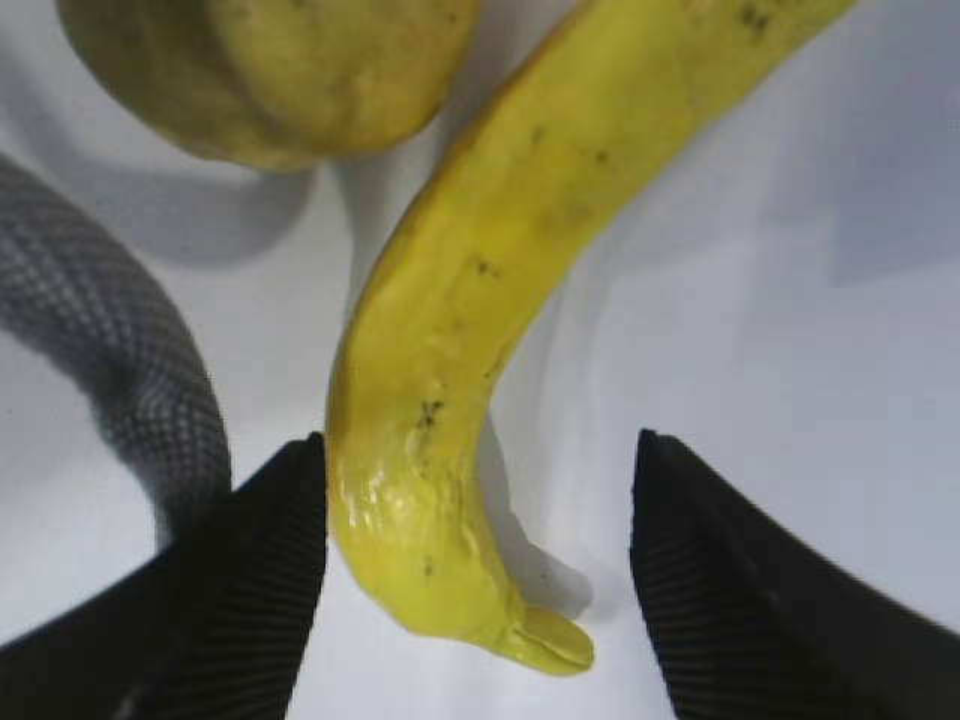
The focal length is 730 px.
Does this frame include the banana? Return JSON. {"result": true}
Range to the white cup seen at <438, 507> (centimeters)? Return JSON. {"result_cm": null}
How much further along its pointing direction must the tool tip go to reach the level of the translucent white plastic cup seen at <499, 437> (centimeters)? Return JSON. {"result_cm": null}
